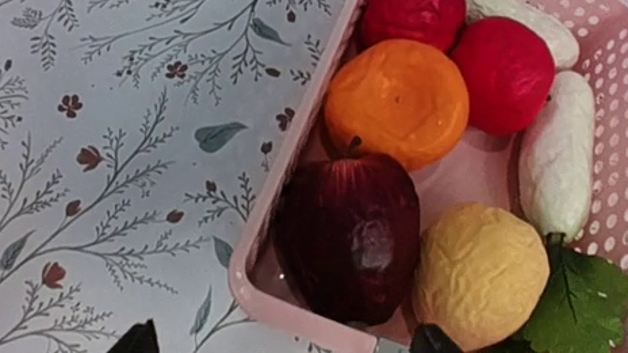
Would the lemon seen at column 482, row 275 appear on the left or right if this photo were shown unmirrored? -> Right.
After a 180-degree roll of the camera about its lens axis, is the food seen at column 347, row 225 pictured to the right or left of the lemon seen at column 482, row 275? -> Right.
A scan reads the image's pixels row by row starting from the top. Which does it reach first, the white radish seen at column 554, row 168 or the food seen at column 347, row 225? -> The white radish.
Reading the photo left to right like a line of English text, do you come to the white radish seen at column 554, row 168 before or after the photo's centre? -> After.
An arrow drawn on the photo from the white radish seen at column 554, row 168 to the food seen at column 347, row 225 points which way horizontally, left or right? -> Left.
